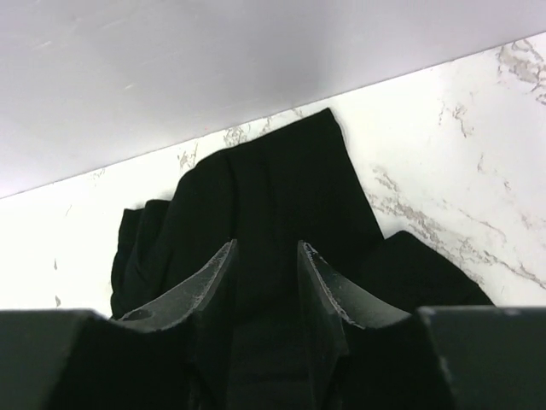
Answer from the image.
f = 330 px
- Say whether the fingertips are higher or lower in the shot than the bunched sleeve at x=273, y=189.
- lower
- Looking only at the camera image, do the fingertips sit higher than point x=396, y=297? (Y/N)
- Y
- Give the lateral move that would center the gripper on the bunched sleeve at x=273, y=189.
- 0.4 centimeters to the right
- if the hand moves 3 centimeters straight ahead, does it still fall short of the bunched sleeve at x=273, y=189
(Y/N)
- Y
